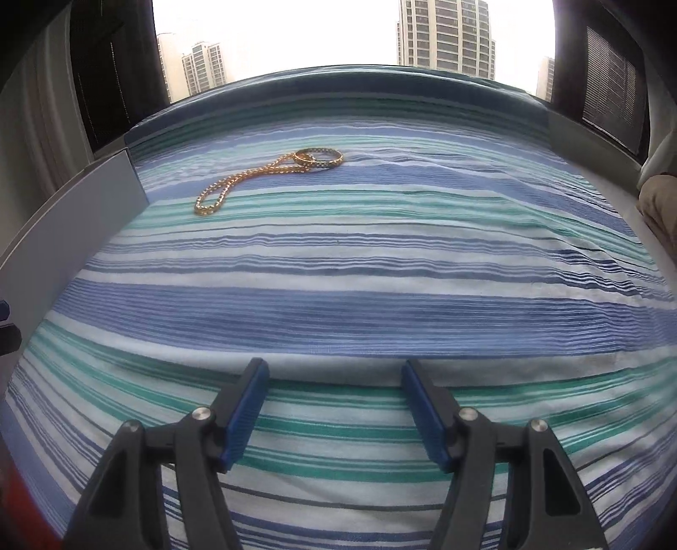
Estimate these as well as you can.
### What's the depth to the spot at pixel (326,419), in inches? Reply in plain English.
It's 4.2 inches away.

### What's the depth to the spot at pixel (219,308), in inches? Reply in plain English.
It's 6.1 inches away.

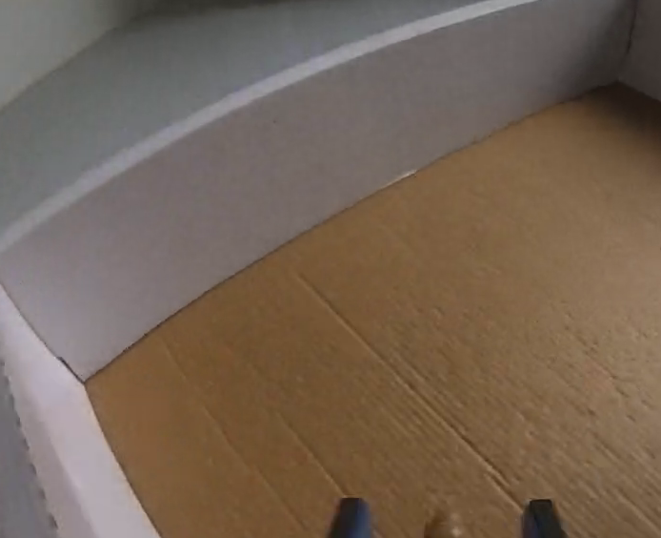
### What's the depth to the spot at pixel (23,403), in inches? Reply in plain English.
It's 6.7 inches away.

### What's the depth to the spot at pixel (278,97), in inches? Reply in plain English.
It's 10.9 inches away.

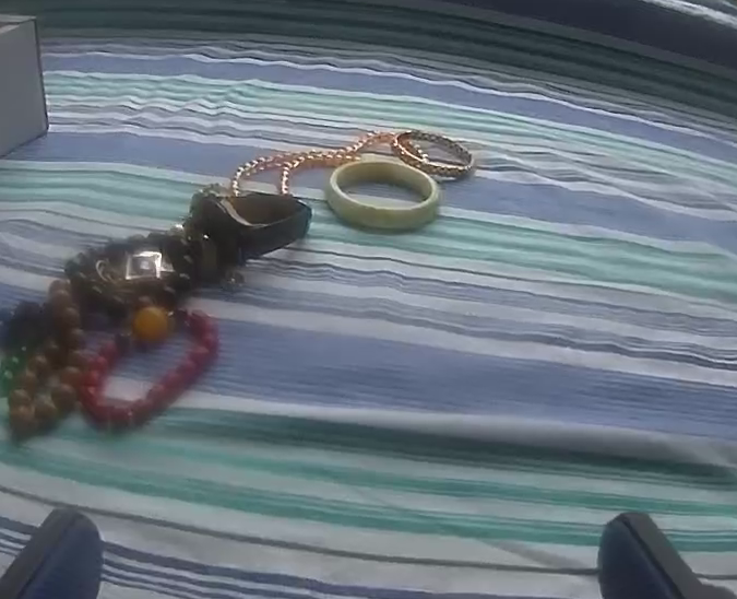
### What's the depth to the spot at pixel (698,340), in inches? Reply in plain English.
It's 14.0 inches away.

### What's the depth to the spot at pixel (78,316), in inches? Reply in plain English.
It's 12.4 inches away.

